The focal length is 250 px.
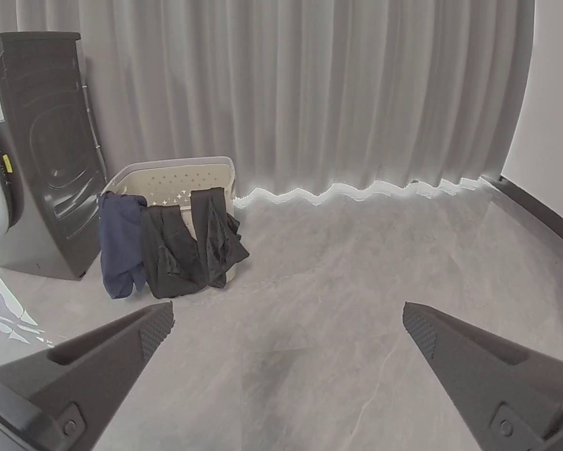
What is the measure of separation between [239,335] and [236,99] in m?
0.857

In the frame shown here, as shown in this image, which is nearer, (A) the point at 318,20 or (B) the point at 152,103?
(A) the point at 318,20

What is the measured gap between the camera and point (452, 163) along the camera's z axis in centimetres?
124.1

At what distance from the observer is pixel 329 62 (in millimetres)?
855

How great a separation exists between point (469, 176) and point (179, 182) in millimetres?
1624

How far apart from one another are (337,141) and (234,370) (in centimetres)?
99.2

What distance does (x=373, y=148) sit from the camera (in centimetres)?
112.6

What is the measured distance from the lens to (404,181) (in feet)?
4.119

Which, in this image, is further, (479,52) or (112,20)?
(479,52)

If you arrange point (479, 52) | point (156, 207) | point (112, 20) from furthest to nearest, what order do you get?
point (479, 52), point (112, 20), point (156, 207)

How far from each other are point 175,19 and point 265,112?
0.551m

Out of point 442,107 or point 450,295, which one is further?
point 442,107

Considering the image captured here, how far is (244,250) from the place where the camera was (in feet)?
2.284

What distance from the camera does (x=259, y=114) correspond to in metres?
1.011

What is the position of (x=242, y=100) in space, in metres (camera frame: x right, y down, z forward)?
(-0.163, -0.513, 0.939)

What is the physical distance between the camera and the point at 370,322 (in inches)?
27.82

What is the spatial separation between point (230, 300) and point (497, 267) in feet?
3.350

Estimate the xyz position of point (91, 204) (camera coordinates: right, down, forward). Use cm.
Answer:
(-75.4, -5.6, 84.9)

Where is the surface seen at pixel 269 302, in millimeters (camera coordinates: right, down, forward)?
(-37, 240, 776)

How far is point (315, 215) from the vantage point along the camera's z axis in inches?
45.28

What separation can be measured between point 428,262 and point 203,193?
83.6 cm

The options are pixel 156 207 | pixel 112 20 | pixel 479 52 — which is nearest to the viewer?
pixel 156 207

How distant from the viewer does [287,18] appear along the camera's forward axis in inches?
29.60
